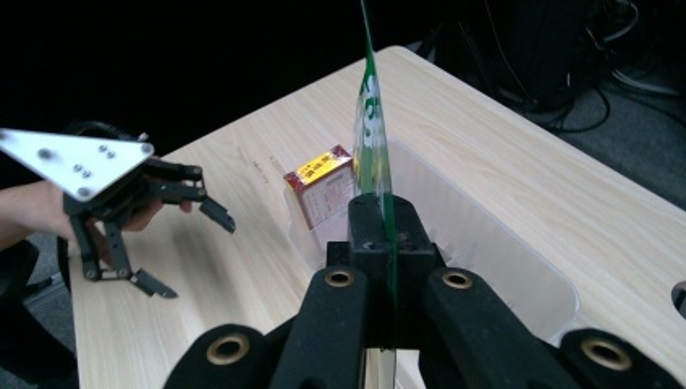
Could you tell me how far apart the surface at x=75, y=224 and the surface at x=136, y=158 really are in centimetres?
Between the surface at x=75, y=224 and the surface at x=136, y=158, the distance is 8.2 cm.
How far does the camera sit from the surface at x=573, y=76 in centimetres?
The picture puts the surface at x=573, y=76 at a depth of 138.6 cm.
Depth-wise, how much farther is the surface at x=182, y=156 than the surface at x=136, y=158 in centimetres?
The surface at x=182, y=156 sits deeper in the scene than the surface at x=136, y=158, by 26.8 cm.
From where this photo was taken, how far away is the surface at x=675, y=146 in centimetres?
The surface at x=675, y=146 appears at a camera distance of 123.6 cm.
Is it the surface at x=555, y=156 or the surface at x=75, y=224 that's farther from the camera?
Of the surface at x=555, y=156 and the surface at x=75, y=224, the more distant from the viewpoint is the surface at x=555, y=156.
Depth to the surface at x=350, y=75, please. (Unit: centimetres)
The camera sees the surface at x=350, y=75 at a depth of 60.6 cm.
